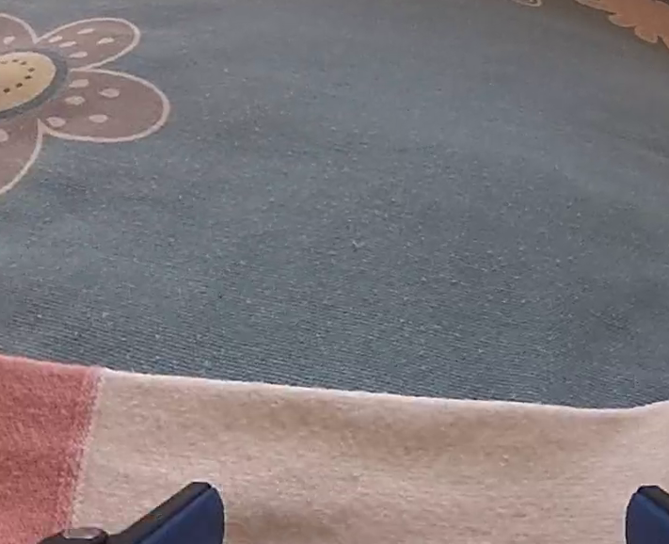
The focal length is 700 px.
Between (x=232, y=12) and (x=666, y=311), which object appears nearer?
(x=666, y=311)

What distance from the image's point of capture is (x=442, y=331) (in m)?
0.226

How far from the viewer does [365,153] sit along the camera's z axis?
0.959ft

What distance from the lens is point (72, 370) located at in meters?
0.189

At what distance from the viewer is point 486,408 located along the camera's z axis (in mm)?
197

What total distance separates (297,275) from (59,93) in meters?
0.157

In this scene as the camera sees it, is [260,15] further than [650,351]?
Yes

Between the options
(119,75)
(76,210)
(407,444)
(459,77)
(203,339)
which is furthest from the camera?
(459,77)

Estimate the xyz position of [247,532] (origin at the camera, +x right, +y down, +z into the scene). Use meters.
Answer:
(-0.022, 0.062, 0.162)

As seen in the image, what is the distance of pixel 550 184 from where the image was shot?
0.975ft

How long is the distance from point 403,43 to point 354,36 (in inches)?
1.09

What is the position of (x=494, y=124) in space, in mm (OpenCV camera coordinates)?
(75, -71, 326)

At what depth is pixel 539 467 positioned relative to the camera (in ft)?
0.610

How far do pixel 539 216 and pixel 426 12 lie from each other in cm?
20.2

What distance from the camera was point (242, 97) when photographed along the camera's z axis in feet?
1.027

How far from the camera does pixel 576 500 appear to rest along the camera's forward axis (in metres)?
0.179

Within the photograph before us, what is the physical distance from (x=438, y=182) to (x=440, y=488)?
0.470 ft

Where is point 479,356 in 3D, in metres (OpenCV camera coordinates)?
(0.046, 0.027, 0.220)

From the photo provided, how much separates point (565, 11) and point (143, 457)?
1.425ft

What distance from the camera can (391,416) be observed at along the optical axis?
19.0 centimetres

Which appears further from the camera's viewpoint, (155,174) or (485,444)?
(155,174)

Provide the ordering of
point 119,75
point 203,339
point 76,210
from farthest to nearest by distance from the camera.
point 119,75 > point 76,210 > point 203,339

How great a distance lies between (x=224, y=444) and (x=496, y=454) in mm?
75
